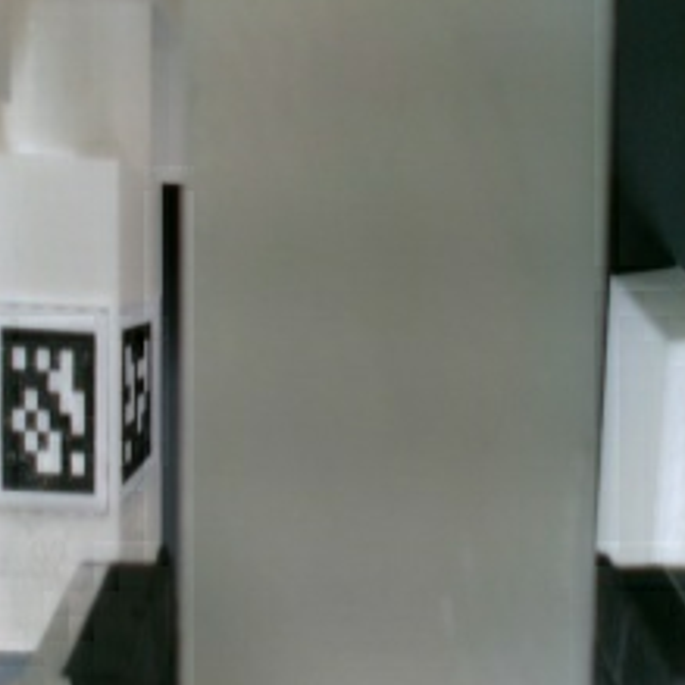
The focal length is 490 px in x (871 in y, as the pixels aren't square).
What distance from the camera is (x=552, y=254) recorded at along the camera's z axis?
117mm

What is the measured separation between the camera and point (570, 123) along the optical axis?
0.11 metres

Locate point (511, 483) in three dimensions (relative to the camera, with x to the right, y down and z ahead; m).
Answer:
(0.042, 0.020, 0.123)

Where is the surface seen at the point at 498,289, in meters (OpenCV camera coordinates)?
(0.037, -0.007, 0.118)

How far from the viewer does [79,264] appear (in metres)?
0.12

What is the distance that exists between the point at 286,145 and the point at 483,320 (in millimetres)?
52

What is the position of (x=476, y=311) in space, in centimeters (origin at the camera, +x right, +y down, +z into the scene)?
(3.2, -0.4, 11.8)

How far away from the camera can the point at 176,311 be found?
12.8 cm

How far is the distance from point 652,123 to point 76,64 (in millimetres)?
155

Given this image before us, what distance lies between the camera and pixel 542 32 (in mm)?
111

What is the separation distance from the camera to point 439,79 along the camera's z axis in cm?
11.1

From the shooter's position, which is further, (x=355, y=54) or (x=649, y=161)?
(x=649, y=161)

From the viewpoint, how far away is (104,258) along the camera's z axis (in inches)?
4.86

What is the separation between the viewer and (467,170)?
0.11m

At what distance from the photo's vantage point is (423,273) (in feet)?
0.38

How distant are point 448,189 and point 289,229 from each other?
3.8 cm

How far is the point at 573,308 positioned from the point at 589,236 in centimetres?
1.0

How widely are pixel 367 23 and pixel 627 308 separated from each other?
8.2 centimetres

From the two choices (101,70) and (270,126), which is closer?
(270,126)

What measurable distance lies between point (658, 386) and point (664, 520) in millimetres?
20
